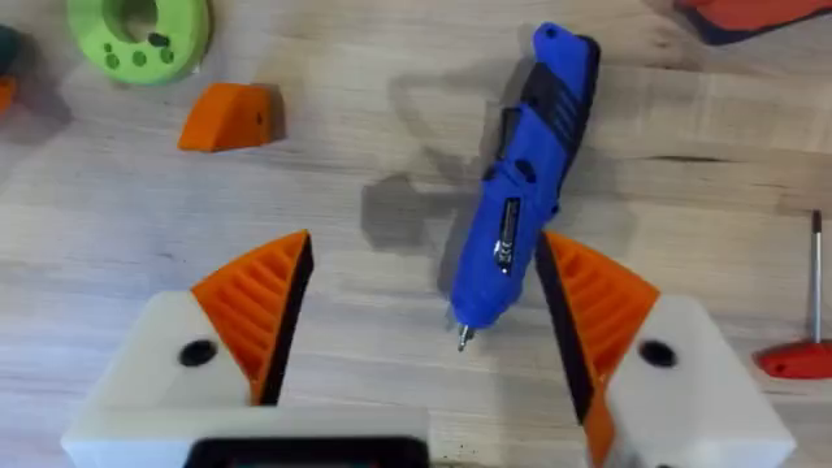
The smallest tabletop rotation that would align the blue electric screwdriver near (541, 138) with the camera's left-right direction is 74°.
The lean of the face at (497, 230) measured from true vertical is 71°.
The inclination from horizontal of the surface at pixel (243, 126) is 88°.
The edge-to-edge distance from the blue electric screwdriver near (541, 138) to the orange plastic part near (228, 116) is 14.5 cm.
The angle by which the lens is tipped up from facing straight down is 14°.
